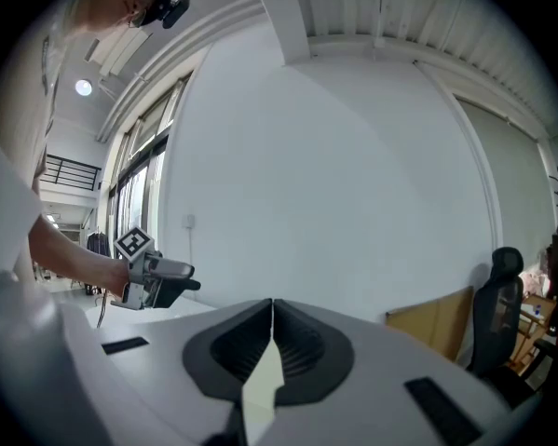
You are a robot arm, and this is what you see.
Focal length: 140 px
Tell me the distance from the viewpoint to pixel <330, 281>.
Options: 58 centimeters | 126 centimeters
58 centimeters
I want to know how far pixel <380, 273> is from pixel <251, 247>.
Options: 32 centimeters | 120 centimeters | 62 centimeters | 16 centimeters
62 centimeters
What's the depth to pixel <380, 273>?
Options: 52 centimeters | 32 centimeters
52 centimeters
